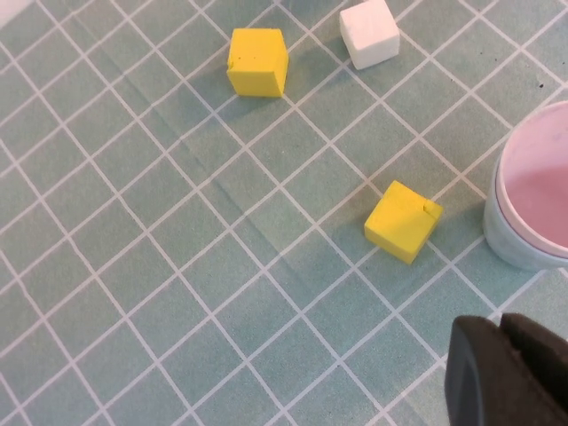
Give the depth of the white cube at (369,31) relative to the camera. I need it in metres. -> 0.378 meters.
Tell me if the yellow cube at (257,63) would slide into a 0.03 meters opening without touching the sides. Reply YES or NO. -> NO.
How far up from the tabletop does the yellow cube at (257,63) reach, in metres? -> 0.037 meters.
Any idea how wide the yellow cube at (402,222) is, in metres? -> 0.036 meters.
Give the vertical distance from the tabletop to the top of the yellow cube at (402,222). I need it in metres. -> 0.036 meters.
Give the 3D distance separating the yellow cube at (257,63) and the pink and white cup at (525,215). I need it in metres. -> 0.205 meters.
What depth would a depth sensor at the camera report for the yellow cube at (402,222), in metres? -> 0.330 meters.
